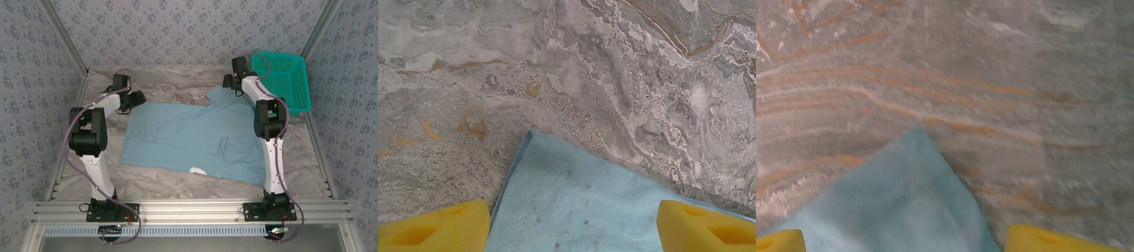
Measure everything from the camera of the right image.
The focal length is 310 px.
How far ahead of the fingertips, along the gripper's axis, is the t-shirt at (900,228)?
22mm
